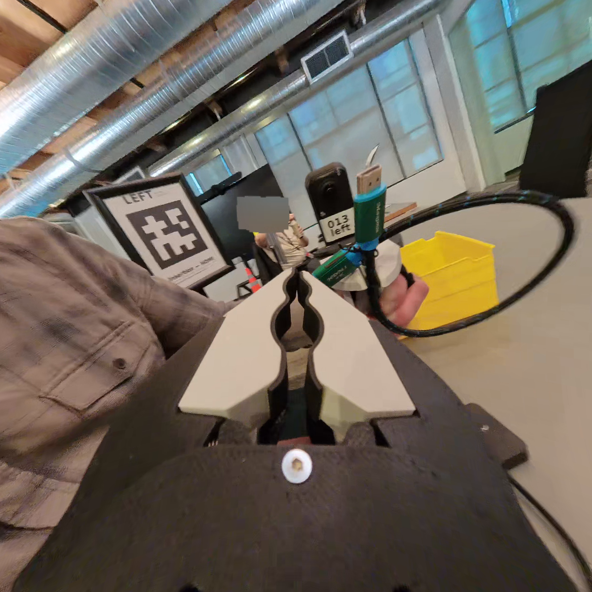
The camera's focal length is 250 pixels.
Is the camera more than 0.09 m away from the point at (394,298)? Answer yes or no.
yes
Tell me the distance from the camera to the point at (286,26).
2.525 m
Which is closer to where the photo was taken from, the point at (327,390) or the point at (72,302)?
the point at (327,390)
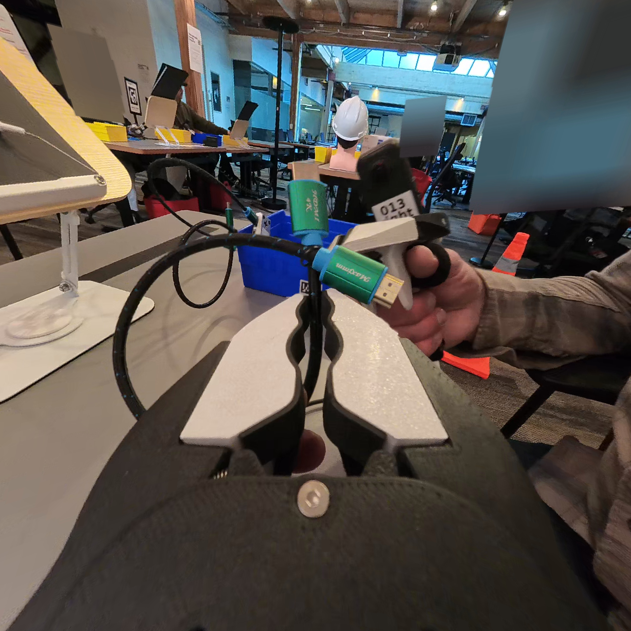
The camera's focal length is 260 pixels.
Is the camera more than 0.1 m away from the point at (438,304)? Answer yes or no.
yes
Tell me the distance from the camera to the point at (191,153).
2.476 m
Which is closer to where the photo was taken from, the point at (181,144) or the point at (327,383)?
the point at (327,383)
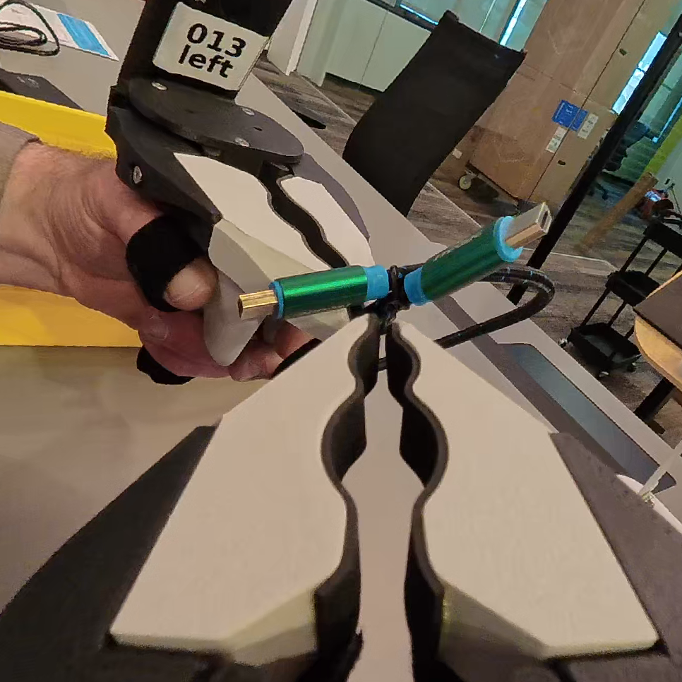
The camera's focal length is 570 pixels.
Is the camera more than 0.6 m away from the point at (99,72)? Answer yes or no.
yes
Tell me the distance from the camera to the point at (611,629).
0.060 m
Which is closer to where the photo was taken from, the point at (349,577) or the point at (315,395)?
the point at (349,577)
